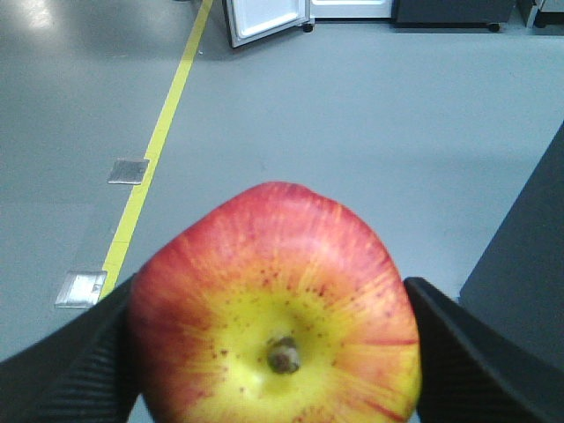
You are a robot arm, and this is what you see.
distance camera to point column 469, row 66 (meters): 1.78
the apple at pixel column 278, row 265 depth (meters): 0.10
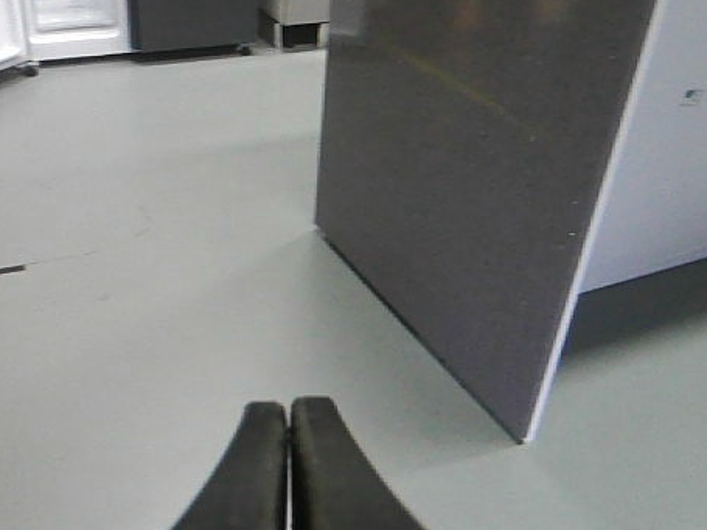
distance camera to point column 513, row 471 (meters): 1.31
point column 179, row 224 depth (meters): 1.85
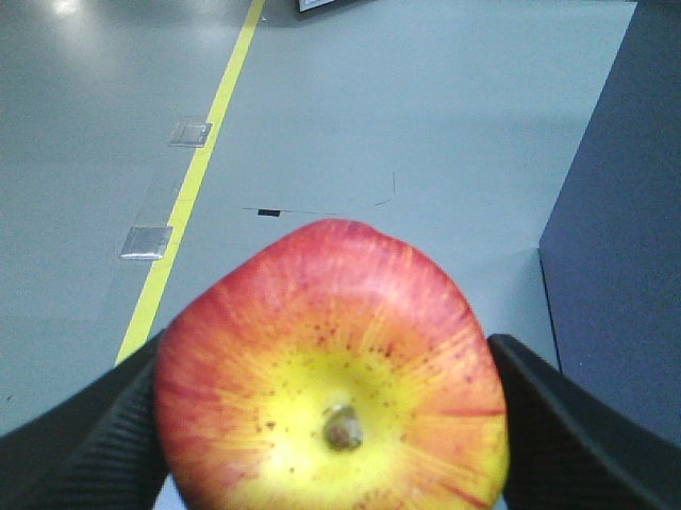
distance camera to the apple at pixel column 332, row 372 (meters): 0.10
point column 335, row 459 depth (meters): 0.10
